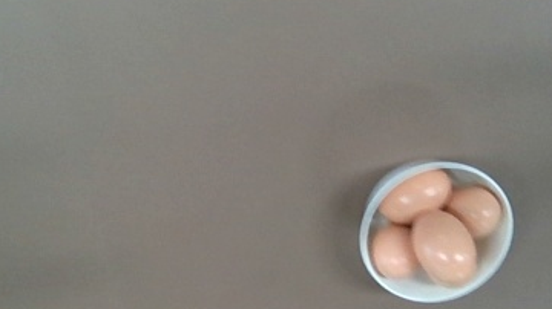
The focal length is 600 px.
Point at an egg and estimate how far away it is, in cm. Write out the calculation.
Location: (442, 240)
Endpoints: (426, 211), (462, 283)
Size in pixels = sqrt((462 - 426)^2 + (283 - 211)^2) = 80 px
Actual size ≈ 6.1 cm
Depth = focal length * actual size / size in pixels = 600 * 6.1 / 80 = 45.8 cm
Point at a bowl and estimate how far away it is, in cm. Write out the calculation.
Location: (419, 289)
Endpoints: (361, 231), (512, 231)
Size in pixels = 512 - 361 = 151 px
Actual size ≈ 11.9 cm
Depth = focal length * actual size / size in pixels = 600 * 11.9 / 151 = 47.3 cm
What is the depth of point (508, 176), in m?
0.49
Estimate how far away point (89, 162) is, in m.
0.47
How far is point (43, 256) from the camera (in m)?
0.51
